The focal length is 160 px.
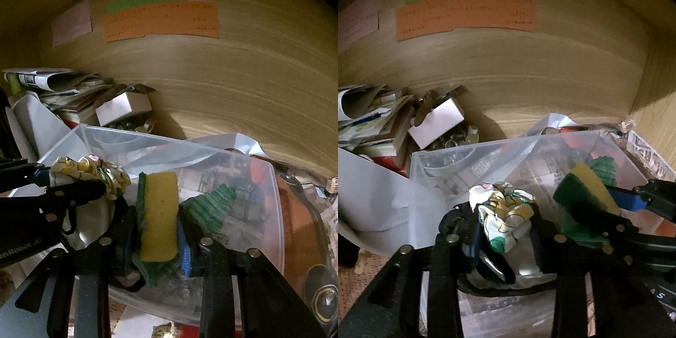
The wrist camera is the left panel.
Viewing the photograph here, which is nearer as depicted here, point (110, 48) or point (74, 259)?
point (74, 259)

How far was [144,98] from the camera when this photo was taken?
263 mm

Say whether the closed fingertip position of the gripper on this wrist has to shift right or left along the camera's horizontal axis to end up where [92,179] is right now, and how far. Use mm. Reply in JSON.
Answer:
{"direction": "left", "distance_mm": 56}

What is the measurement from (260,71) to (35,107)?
14.67 inches

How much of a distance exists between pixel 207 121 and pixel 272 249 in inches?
8.92

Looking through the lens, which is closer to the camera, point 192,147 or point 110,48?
point 192,147

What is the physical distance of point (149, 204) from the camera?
0.106 m

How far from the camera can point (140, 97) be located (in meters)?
0.251

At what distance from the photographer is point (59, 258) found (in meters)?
0.056

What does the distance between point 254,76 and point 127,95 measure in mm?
197

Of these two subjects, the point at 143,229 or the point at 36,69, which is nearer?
the point at 143,229

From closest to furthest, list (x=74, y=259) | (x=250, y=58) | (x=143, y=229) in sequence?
(x=74, y=259) < (x=143, y=229) < (x=250, y=58)

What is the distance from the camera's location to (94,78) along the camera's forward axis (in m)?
0.266

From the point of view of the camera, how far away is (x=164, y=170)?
239mm

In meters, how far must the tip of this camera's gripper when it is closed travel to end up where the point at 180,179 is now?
0.109

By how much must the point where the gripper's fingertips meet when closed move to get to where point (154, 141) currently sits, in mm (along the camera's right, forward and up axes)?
(-6, 54, 70)

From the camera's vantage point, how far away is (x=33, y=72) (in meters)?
0.154

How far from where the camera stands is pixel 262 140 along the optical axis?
246 mm

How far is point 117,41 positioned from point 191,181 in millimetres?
281

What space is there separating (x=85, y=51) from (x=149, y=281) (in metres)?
0.397

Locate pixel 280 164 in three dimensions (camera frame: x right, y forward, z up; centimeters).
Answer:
(21.5, 25.3, 1.0)

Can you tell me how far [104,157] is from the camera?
0.244 meters

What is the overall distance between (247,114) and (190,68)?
117mm

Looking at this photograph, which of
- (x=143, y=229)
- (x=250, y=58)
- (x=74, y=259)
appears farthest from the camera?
(x=250, y=58)

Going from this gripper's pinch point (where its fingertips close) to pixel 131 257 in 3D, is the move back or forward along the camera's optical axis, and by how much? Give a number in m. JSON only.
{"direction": "back", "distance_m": 0.053}

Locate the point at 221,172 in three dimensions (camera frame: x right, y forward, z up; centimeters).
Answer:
(6.3, 18.7, -0.4)

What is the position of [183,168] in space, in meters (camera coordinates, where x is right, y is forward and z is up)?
(0.023, 0.242, 0.001)
